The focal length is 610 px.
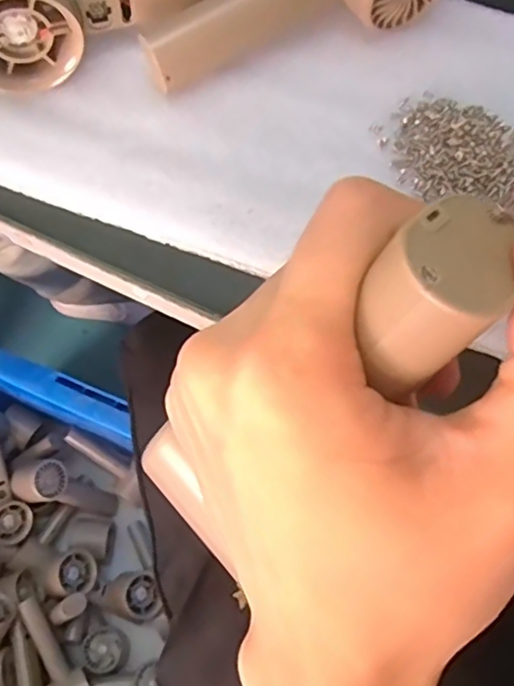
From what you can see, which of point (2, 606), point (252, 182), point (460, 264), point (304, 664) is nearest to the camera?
point (460, 264)

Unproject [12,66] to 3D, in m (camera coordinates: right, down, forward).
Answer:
(-0.124, -0.140, 0.297)

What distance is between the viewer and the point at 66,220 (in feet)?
0.971

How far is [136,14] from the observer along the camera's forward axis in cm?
30.3

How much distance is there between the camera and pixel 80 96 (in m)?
0.311

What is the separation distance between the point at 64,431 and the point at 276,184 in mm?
655

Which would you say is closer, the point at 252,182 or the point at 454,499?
the point at 454,499

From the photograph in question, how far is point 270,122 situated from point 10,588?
71.5cm

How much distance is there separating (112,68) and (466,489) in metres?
0.284

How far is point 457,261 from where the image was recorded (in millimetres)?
114

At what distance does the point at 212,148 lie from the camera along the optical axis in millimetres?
297

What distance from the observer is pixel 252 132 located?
300mm

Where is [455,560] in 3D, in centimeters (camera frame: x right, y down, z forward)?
(3.8, 4.2, 12.2)

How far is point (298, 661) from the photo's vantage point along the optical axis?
147 millimetres

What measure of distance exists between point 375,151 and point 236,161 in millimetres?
69

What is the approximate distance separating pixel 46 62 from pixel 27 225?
8.6 cm

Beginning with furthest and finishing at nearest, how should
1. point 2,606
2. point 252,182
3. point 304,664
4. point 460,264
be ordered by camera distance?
point 2,606
point 252,182
point 304,664
point 460,264

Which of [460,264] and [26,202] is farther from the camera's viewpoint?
[26,202]

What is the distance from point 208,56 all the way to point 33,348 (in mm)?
697

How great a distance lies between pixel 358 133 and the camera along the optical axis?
0.304 meters

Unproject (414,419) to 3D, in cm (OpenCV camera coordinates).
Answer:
(3.1, 1.5, 12.5)

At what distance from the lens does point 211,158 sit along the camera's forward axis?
0.295m

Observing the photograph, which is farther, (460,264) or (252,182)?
(252,182)
